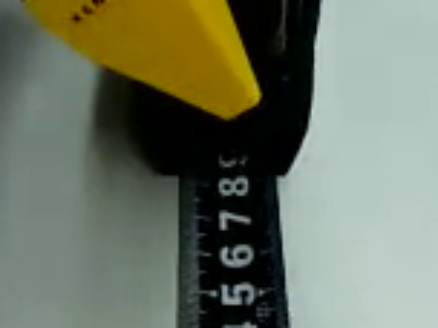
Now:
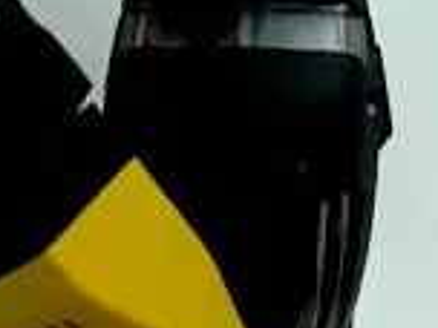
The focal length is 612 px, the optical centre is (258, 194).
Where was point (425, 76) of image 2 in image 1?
out of view
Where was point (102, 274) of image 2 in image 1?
out of view
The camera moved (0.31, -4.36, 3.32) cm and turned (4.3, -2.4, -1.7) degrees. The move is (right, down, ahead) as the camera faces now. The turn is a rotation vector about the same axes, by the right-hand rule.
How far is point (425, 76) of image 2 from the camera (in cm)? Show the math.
Same point in image 1: out of view, so can't triangulate
Estimated depth ~ 19.9 cm
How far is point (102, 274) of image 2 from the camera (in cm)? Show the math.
Same point in image 1: out of view, so can't triangulate
Estimated depth ~ 6.5 cm
